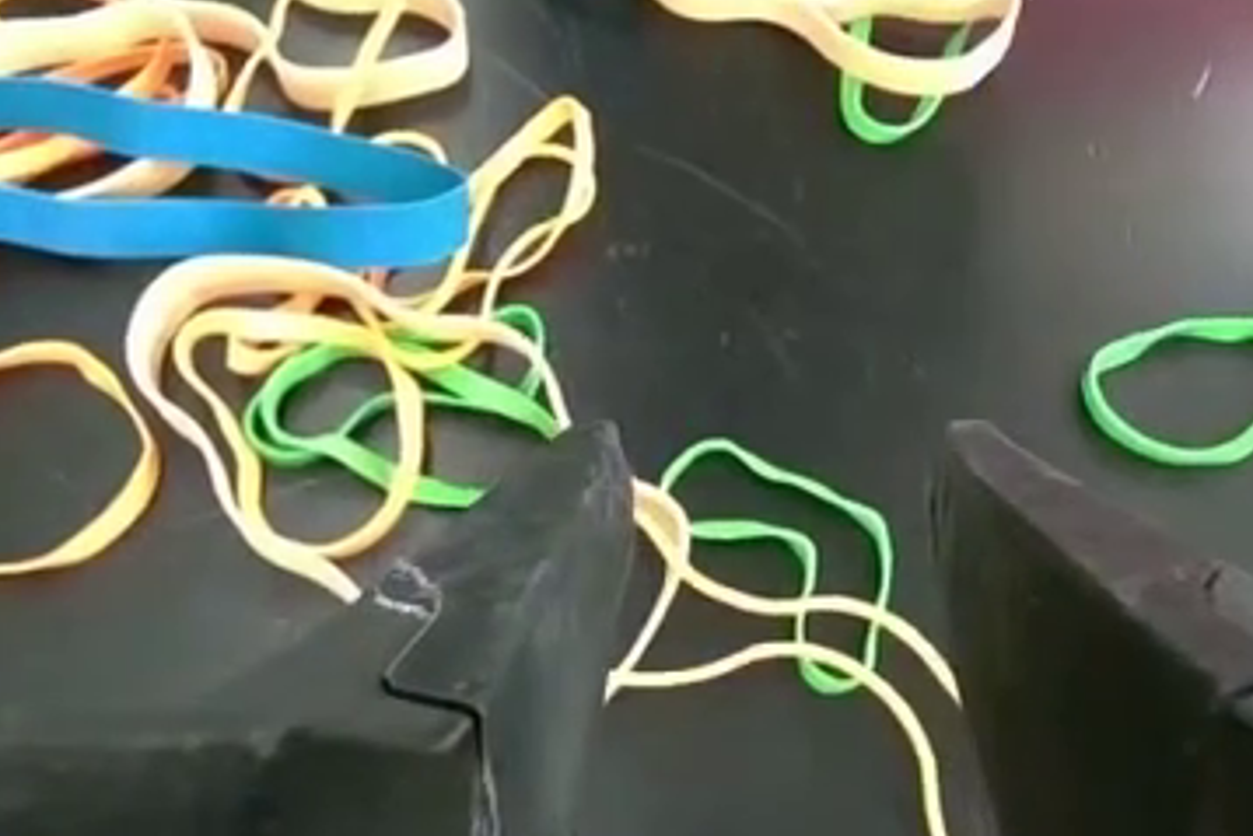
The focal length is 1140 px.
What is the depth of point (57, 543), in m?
0.244
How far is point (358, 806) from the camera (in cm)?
4.2
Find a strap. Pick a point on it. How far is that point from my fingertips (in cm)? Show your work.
Where the fingertips would meet: at (797, 478), depth ≈ 10.9 cm
Strap: at (407, 229), depth ≈ 26.6 cm
Forward = object depth − fingertip depth = 26.6 − 10.9 = 15.7 cm
Right of the fingertips ≈ -7.5 cm
Down from the fingertips ≈ -3.1 cm
Distance = √(forward² + right² + down²) = √(15.7² + (-7.5)² + (-3.1)²) = 17.7 cm
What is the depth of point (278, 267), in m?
0.265
